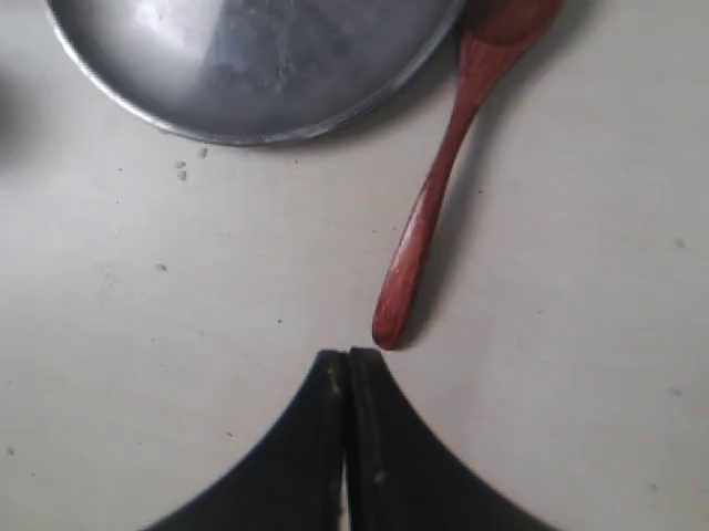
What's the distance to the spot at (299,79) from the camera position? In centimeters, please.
Somewhere near 23.6 centimeters.
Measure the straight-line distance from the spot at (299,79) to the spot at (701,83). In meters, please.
Close to 0.157 meters.
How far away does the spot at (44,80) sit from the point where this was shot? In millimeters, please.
267 millimeters.
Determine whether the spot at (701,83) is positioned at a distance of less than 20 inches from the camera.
yes
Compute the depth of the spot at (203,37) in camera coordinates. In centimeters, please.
Estimated at 24.5 centimeters.
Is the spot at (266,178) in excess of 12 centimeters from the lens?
yes
